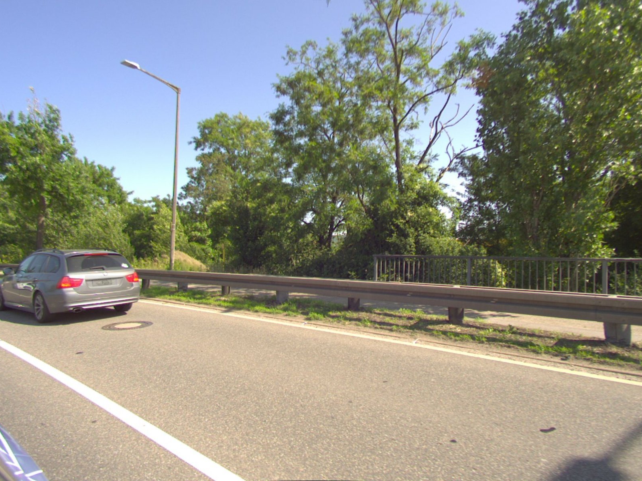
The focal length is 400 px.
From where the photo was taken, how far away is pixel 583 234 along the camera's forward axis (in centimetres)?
803

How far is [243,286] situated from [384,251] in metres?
4.77

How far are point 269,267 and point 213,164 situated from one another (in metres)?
18.9

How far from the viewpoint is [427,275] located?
11110 mm

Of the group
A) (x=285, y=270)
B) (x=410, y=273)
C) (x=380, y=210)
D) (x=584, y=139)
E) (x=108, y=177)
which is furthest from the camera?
(x=108, y=177)

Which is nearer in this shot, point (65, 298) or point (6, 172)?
point (65, 298)

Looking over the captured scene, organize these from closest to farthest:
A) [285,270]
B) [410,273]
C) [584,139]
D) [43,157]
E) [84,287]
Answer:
[84,287] → [584,139] → [410,273] → [285,270] → [43,157]

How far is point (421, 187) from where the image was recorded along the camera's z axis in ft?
38.8

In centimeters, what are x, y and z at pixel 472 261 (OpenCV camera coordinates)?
(359, 47, 949)

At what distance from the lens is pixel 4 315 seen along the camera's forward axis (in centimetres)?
892

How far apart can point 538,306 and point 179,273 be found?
8.53 meters

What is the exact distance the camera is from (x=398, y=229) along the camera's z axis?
11.8 meters

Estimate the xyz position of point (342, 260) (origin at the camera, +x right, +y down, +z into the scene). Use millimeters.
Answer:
(706, 627, 13056)

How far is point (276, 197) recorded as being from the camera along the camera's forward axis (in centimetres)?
1442

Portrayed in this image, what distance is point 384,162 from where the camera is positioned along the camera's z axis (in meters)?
10.6

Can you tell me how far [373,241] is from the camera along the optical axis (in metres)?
12.3

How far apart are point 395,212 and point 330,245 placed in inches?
164

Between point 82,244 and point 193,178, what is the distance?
899 cm

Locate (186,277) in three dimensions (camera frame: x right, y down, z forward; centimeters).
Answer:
(-358, 97, 1070)

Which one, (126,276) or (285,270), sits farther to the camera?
(285,270)

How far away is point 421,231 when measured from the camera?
11292 mm

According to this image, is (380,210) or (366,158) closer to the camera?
(366,158)

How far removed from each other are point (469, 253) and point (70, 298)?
826 cm
